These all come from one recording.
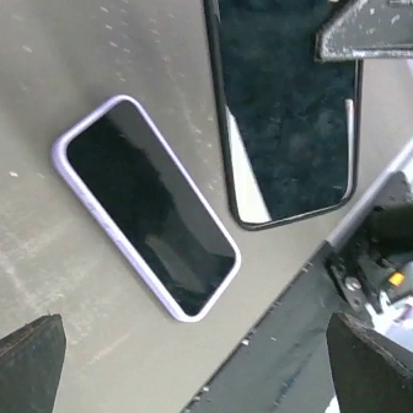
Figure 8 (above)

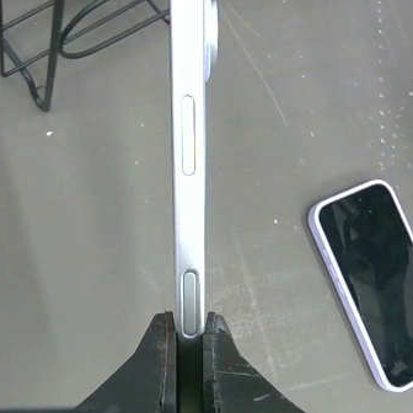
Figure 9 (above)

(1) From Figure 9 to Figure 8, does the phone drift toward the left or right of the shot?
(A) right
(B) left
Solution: B
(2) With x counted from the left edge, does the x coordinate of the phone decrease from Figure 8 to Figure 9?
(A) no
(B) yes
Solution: A
